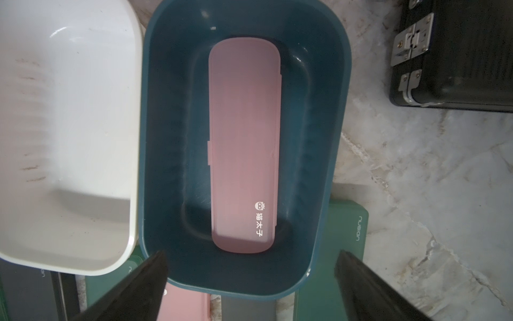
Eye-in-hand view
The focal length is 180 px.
Question: How far would the fingers have to move in a straight line to touch the blue bin at (319, 111)? Measure in inches. Return JSON.
Answer: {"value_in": 5.5}

